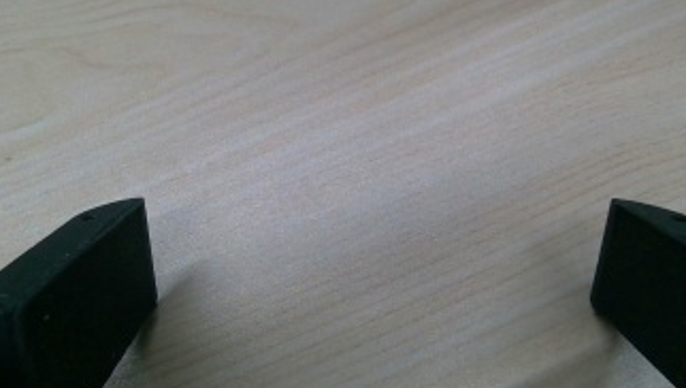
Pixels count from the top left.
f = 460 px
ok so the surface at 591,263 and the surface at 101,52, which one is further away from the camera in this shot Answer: The surface at 101,52.
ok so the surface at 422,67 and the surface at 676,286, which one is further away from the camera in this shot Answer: The surface at 422,67.
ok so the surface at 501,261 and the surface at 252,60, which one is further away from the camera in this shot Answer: The surface at 252,60.
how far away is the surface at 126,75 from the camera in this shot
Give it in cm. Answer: Approximately 18.1 centimeters.
